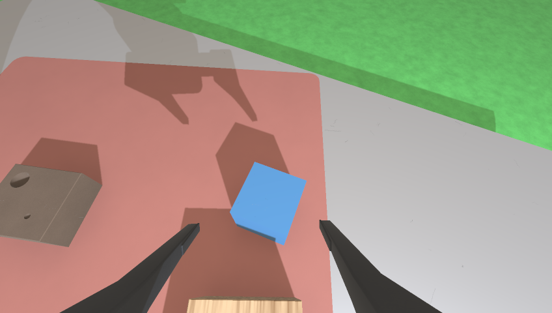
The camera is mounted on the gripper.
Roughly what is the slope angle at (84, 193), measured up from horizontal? 90°
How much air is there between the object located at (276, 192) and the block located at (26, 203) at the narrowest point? 16 cm
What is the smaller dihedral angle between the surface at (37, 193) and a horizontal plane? 0°
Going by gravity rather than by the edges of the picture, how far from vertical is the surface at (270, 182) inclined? 90°
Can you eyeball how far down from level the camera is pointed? 60°
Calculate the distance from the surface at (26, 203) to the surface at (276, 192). 23 cm
